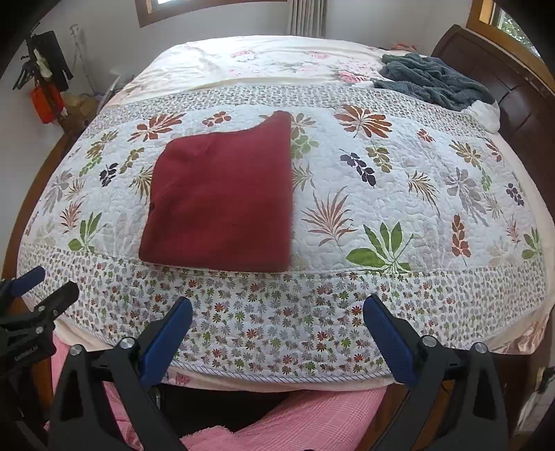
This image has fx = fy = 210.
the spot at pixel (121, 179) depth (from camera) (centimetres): 38.0
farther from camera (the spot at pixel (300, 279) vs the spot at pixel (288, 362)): spot at pixel (300, 279)
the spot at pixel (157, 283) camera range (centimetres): 29.1
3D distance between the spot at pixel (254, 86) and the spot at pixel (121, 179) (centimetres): 51.1
